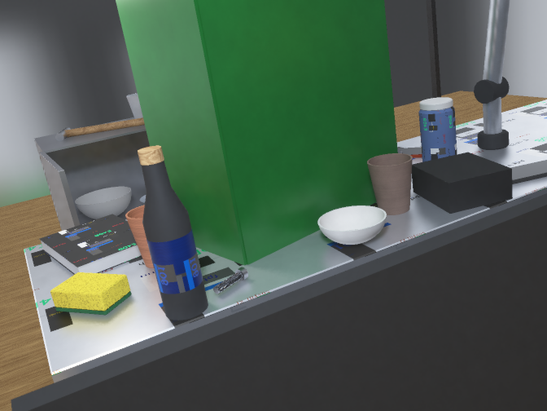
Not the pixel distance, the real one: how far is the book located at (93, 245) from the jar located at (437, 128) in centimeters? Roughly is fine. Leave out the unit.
70
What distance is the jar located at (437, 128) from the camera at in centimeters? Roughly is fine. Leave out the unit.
115
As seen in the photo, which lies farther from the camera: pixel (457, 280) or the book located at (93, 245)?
book located at (93, 245)
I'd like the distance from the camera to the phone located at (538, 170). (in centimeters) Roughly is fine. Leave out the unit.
110
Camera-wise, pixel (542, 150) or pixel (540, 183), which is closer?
pixel (540, 183)
